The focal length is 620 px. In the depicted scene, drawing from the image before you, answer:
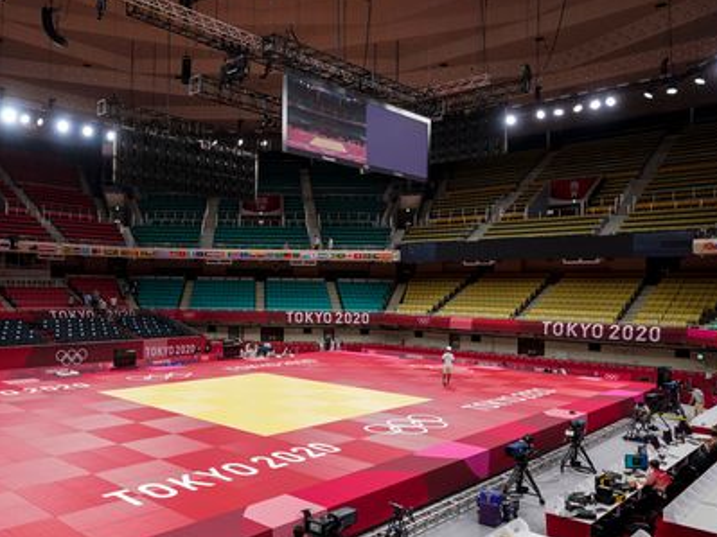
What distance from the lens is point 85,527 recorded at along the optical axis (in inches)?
354

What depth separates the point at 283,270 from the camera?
44.9 m

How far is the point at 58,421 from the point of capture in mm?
15808

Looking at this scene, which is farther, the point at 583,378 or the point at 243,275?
the point at 243,275

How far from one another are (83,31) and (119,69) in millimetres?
4474

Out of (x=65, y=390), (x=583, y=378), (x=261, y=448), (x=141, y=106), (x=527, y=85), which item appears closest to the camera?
(x=261, y=448)

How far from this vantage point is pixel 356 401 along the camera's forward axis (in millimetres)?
21110

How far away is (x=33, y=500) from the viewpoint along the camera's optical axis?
9.94 meters

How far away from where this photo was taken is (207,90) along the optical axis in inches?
884

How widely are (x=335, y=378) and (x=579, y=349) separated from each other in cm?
1489

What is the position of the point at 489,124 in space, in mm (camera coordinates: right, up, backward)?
(4836, 5550, -26509)

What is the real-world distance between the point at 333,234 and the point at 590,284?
15744mm

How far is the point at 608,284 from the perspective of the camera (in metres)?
36.8

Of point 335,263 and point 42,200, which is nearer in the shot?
point 42,200

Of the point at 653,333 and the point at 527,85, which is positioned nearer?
the point at 527,85

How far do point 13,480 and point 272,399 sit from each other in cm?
1056

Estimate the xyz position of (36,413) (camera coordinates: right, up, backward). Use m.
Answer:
(-9.36, -4.25, -16.54)

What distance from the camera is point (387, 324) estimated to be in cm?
3968

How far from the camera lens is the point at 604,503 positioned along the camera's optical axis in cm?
1196

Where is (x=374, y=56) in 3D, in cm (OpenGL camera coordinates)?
(52, 1045, -3256)

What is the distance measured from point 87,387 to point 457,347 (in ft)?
76.4

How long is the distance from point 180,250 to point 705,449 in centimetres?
3015

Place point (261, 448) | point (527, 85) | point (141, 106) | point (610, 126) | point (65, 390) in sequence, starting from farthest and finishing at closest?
point (610, 126) > point (141, 106) > point (527, 85) > point (65, 390) > point (261, 448)
